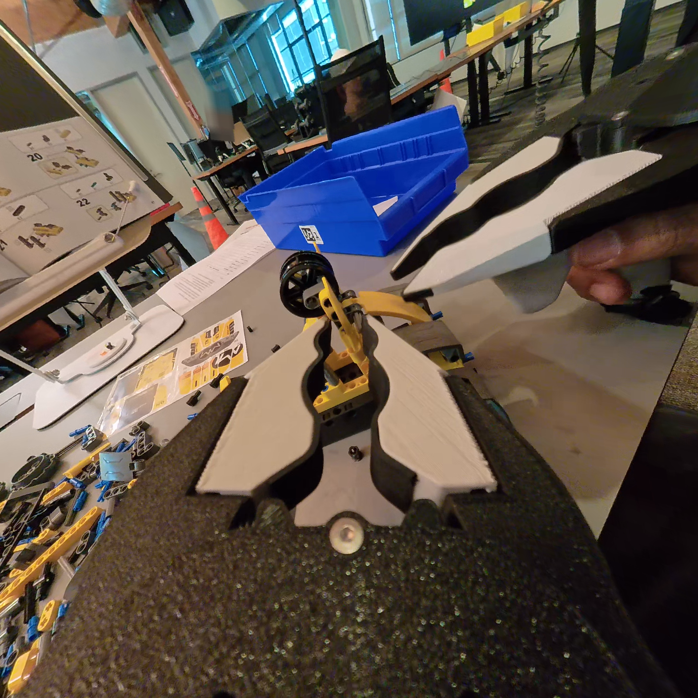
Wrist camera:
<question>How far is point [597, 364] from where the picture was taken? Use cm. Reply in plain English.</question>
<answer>The distance between the lens and point [597, 364] is 18.0 centimeters.</answer>
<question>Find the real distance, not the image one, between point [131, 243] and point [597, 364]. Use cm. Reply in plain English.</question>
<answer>The 3D distance between point [131, 243] and point [597, 364] comes to 51.5 centimeters.</answer>
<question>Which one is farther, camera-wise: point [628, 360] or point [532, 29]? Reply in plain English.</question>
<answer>In this photo, of point [628, 360] and point [532, 29], the more distant one is point [532, 29].</answer>
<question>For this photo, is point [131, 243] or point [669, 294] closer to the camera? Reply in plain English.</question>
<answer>Of point [131, 243] and point [669, 294], the one in front from the camera's view is point [669, 294].</answer>
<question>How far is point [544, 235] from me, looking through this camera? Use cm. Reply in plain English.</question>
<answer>Seen from the camera, point [544, 235] lies at a depth of 11.5 centimeters.</answer>
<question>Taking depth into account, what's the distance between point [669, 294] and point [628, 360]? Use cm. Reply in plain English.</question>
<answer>Going straight from point [669, 294] to point [628, 360] covers 5.0 centimeters.</answer>
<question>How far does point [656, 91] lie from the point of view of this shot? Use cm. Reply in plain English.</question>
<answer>Point [656, 91] appears at a camera distance of 12.1 centimeters.</answer>
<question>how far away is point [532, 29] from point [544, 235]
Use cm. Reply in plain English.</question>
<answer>The 3D distance between point [544, 235] and point [532, 29] comes to 481.0 centimeters.</answer>
